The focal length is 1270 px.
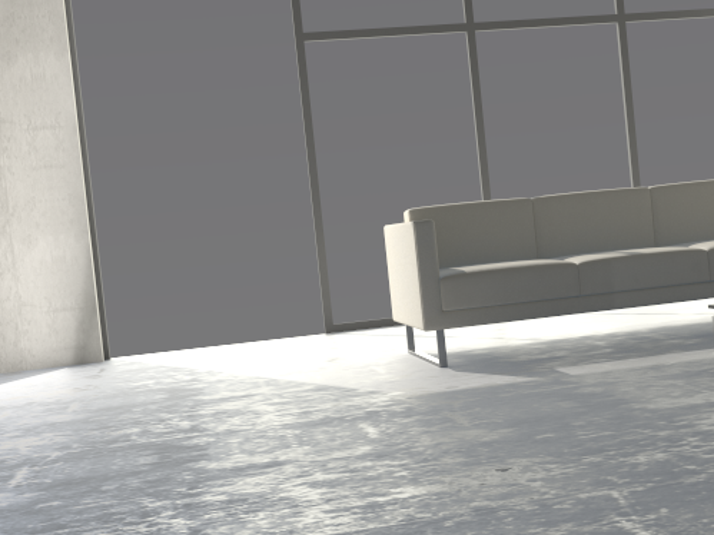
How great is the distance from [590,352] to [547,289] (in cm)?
31

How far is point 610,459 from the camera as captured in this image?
2776mm

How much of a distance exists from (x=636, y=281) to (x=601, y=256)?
172 millimetres

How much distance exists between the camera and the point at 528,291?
16.6ft

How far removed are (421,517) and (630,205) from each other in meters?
3.57

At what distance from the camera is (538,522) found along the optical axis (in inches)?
89.6

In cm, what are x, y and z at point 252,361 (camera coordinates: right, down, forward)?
(-50, 46, 625)

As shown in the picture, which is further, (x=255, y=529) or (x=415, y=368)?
(x=415, y=368)

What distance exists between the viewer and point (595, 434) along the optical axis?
3.13m

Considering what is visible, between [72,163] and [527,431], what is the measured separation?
4.48 m

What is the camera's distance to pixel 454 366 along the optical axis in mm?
5021

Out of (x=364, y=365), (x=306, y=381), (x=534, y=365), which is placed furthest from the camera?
(x=364, y=365)

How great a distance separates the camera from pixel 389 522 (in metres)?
2.42

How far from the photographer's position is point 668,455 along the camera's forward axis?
2748 mm

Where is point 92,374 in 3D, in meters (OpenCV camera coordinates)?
(-1.31, 0.53, 6.49)

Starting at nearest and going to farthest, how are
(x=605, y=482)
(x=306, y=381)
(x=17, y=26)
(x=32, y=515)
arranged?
1. (x=605, y=482)
2. (x=32, y=515)
3. (x=306, y=381)
4. (x=17, y=26)

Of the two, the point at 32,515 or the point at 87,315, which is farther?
the point at 87,315

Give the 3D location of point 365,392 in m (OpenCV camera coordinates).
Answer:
(0.03, 0.44, 4.50)

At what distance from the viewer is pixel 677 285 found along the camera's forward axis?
516 centimetres

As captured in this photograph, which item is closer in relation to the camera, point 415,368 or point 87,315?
point 415,368

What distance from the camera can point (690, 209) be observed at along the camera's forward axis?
5.77m

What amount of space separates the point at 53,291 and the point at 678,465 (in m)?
5.12

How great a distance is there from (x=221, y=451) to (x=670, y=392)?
131 cm
